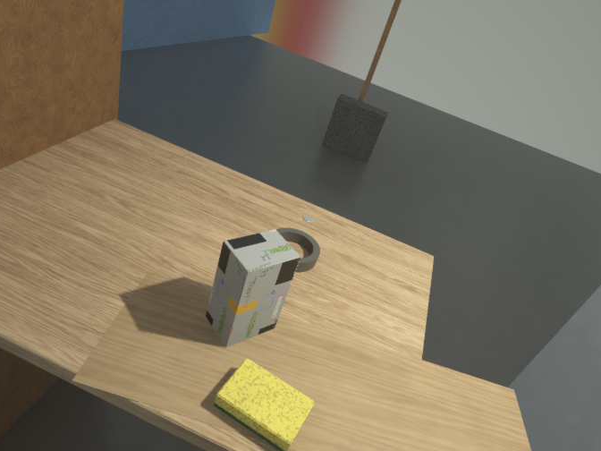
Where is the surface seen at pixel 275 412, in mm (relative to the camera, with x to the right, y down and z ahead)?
(-31, 235, 564)

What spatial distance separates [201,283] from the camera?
743 millimetres

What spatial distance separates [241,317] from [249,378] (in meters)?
0.083

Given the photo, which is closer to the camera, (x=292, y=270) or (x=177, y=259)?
(x=292, y=270)

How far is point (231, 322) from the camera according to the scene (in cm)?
62.7

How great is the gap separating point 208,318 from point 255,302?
0.101 m

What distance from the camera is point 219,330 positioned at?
25.98 inches

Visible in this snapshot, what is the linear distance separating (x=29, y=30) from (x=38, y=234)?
34.6 cm

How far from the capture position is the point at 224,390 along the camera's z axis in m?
0.569

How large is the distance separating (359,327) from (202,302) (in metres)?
0.264

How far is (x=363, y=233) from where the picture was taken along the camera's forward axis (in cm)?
100.0

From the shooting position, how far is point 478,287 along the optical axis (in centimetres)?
237.2

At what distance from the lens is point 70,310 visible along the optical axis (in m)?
0.631

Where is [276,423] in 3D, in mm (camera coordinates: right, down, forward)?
(-29, 244, 553)

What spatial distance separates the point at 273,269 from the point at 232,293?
0.216ft

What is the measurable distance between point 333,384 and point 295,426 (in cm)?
11.3

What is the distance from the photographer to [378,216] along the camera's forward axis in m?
2.678

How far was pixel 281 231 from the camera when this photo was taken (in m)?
0.878

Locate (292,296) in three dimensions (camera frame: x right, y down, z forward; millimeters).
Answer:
(-15, 123, 777)

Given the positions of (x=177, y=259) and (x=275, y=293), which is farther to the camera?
(x=177, y=259)
